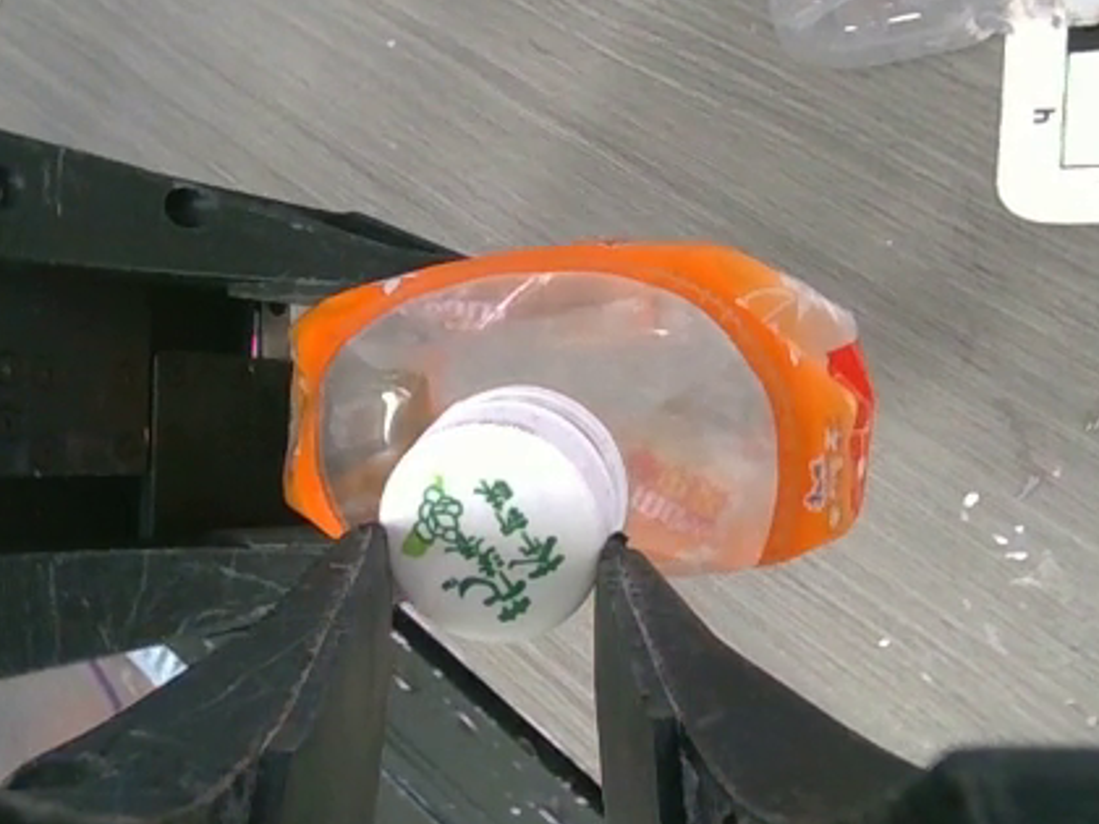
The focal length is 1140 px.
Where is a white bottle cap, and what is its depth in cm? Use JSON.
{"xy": [503, 506], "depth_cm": 14.2}
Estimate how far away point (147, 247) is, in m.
0.205
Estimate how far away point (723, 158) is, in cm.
43.6
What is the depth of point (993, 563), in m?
0.398
